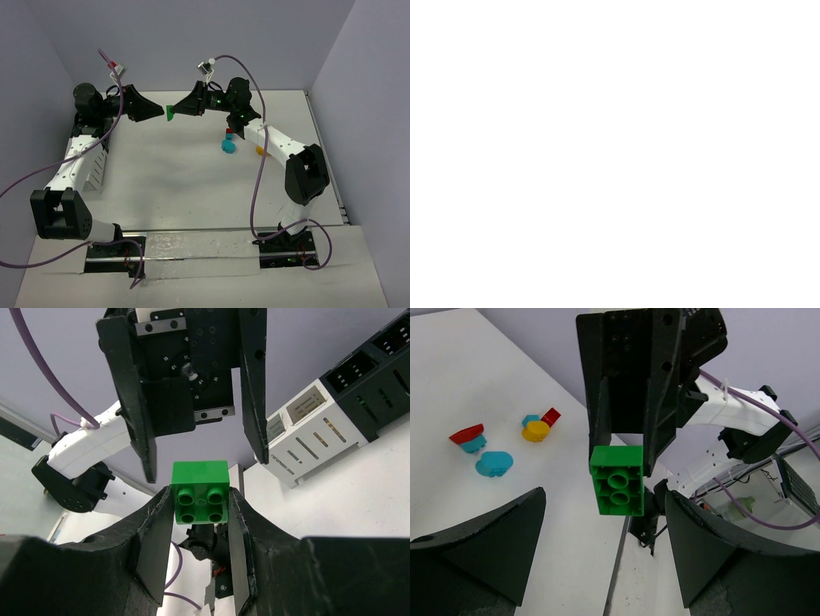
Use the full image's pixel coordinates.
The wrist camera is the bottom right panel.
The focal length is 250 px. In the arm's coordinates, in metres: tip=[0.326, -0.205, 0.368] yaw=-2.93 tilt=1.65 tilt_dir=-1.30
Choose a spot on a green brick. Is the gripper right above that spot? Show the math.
Green brick: at (616, 481)
Going straight down, the gripper lands at: (447, 614)
Error right in the picture ≈ 0.008 m
Error up in the picture ≈ 0.012 m
Picture right, in the arm's axes = (cos(yaw), sin(yaw)) = (cos(-2.93), sin(-2.93)) = (-0.978, -0.210)
Picture up, in the arm's axes = (-sin(yaw), cos(yaw)) = (0.210, -0.978)
Move = error right · picture right + error up · picture up = 0.008 · (-0.978, -0.210) + 0.012 · (0.210, -0.978) = (-0.005, -0.013) m
New position = tip + move = (0.326, -0.205) + (-0.005, -0.013) = (0.321, -0.218) m
Length of the move = √((-0.005)² + (-0.013)²) = 0.014 m
Lined up (within 0.02 m)? 0.014 < 0.02, so yes
